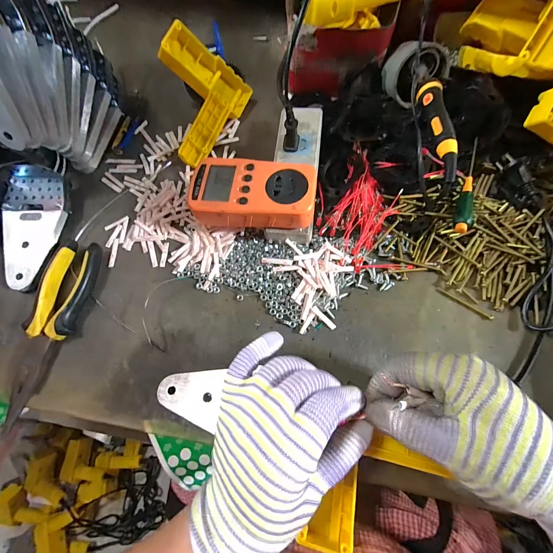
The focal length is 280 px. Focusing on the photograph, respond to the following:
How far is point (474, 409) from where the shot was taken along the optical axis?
164 mm

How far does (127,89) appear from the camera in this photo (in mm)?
403

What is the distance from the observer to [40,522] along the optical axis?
800 mm

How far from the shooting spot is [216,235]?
323 millimetres

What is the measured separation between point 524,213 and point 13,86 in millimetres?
533

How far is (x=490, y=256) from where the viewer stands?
0.313 meters

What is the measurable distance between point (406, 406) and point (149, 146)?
411mm

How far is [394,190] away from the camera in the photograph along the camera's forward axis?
0.326 metres

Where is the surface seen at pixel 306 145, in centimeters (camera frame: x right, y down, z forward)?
(3.6, -15.7, 33.4)

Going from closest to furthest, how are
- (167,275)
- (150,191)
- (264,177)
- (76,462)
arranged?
(264,177)
(167,275)
(150,191)
(76,462)

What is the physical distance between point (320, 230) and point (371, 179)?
0.086 meters

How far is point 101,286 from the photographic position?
30.6 centimetres

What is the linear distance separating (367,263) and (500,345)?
0.156 metres

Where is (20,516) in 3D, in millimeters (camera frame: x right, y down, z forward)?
(-759, 713, 826)

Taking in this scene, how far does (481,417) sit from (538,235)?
0.261 metres

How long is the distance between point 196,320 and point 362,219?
0.710 feet

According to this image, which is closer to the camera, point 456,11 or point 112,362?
point 112,362

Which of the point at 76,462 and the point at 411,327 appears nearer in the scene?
the point at 411,327

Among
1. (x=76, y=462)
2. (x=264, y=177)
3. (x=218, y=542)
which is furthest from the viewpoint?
(x=76, y=462)

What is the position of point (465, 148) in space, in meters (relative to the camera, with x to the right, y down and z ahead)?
(0.235, -0.159, 0.346)

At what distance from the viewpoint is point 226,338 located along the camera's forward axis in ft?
0.962

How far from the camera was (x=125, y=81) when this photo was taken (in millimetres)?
409

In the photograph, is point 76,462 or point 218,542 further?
point 76,462
